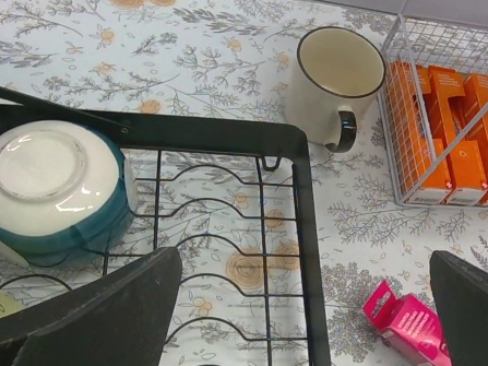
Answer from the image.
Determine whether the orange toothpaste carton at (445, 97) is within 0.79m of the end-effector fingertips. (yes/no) yes
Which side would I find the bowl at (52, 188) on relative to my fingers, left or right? left
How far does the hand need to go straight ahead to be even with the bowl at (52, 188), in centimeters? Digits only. 11.1
